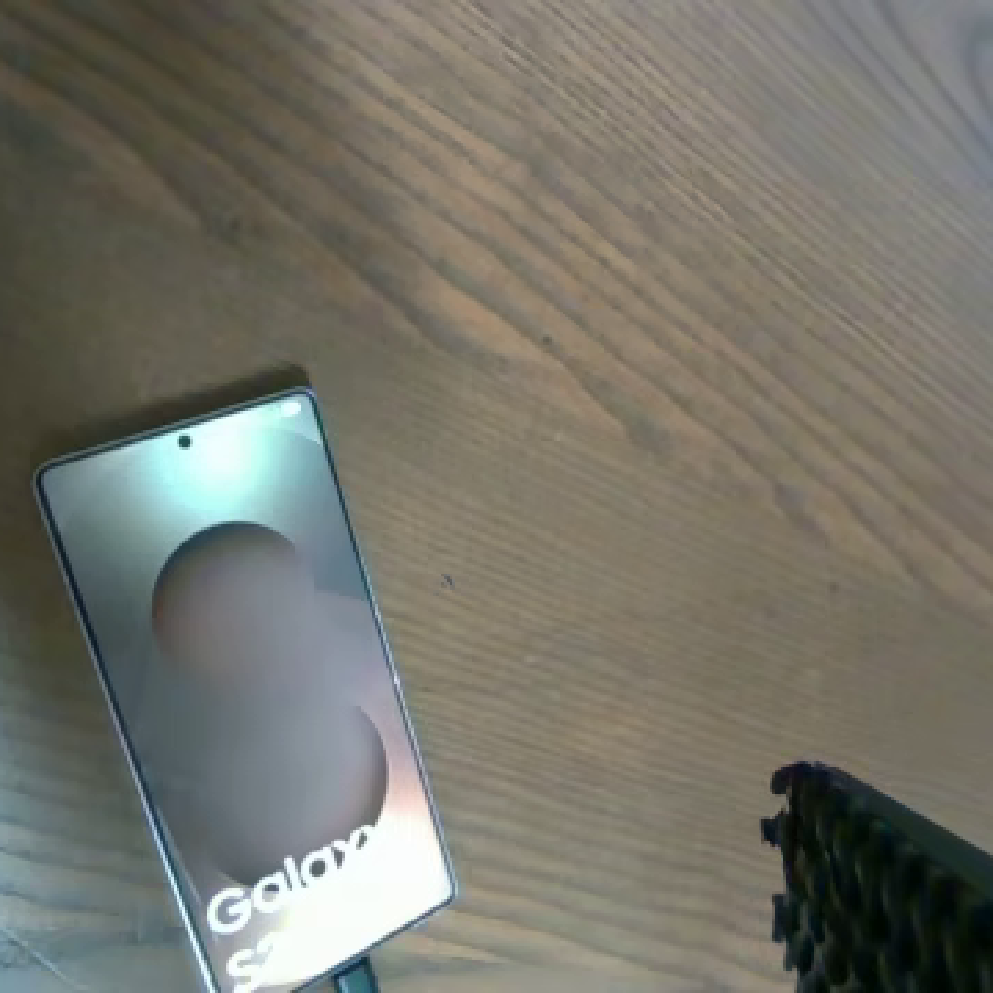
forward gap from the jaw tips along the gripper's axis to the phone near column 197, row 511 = 14 cm.
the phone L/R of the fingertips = Left.
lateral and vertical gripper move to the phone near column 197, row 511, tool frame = 5 cm to the left; 3 cm down.
